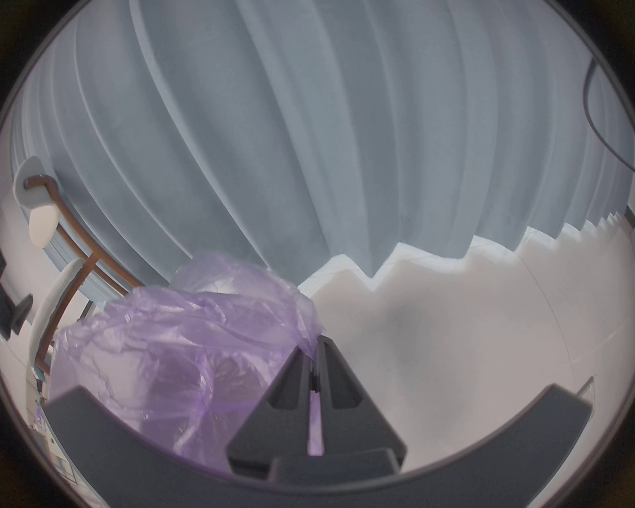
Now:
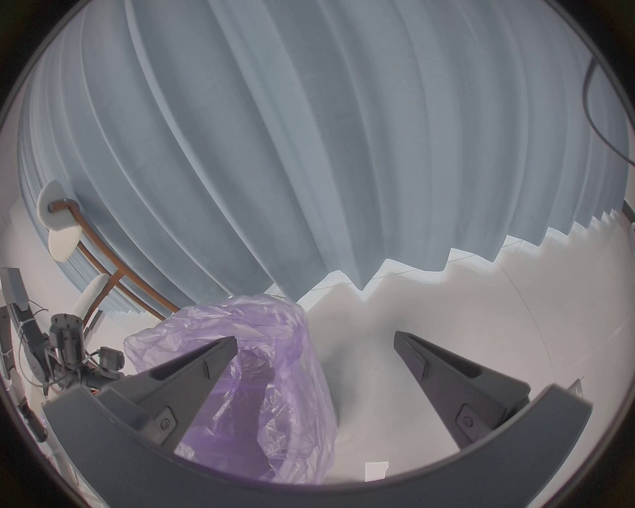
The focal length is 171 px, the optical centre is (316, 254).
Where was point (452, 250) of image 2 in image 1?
[475, 237]
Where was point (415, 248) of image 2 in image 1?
[433, 231]
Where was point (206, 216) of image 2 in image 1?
[187, 184]
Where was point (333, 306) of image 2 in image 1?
[336, 295]
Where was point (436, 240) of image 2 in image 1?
[459, 222]
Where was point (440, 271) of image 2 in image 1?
[460, 258]
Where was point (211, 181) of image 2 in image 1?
[192, 132]
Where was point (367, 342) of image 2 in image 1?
[377, 338]
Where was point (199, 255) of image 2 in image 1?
[179, 232]
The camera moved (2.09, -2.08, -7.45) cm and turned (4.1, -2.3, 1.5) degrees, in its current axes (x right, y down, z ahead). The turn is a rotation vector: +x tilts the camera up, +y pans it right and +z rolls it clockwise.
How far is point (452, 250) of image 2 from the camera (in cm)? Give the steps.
Same point in image 1: (475, 237)
Lens distortion: too large to triangulate
Depth ≈ 38.4 cm
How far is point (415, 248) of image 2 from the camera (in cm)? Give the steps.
Same point in image 1: (433, 231)
Lens distortion: too large to triangulate
Depth ≈ 40.3 cm
